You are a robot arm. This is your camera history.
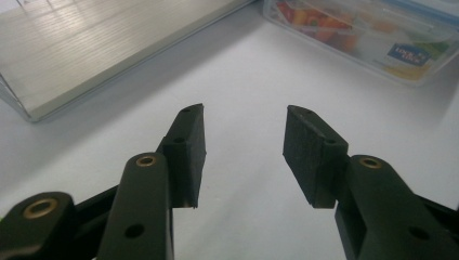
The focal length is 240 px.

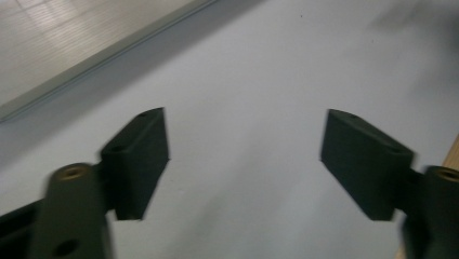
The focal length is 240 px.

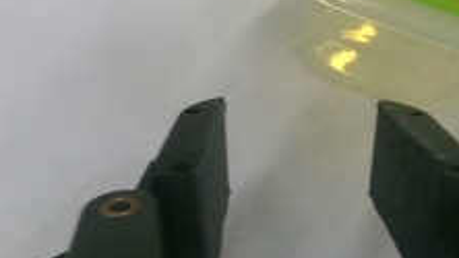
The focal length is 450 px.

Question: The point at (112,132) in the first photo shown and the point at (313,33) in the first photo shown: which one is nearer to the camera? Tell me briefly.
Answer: The point at (112,132) in the first photo shown is closer.

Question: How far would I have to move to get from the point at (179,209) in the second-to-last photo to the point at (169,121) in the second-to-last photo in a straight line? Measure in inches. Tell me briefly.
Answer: Around 2.8 inches, point to point.

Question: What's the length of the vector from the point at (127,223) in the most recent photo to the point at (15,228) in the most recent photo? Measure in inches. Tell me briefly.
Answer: Straight line: 3.0 inches.

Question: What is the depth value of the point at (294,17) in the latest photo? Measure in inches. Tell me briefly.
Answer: Somewhere near 6.3 inches.

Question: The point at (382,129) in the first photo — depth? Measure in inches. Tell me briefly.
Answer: That's 7.8 inches.

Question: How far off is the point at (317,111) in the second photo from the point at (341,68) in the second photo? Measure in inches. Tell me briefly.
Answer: Roughly 2.5 inches in a straight line.

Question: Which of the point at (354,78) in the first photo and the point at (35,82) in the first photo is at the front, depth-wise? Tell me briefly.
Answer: The point at (35,82) in the first photo is nearer the lens.

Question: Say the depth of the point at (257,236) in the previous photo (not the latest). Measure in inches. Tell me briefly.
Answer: Roughly 5.7 inches from the viewpoint.

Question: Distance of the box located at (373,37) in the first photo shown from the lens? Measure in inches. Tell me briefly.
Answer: Depth: 8.4 inches.

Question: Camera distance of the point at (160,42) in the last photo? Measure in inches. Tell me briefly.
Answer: 6.2 inches.

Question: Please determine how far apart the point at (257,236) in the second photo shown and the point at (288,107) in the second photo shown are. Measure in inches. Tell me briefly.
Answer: Roughly 4.2 inches in a straight line.

